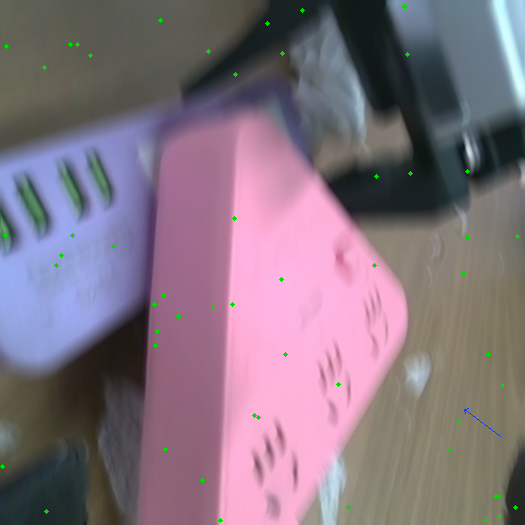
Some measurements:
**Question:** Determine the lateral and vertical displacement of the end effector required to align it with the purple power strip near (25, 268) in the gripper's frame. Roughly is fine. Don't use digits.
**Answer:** six centimetres to the left and three centimetres up

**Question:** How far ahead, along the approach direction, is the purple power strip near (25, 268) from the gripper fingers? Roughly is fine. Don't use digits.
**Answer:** four centimetres

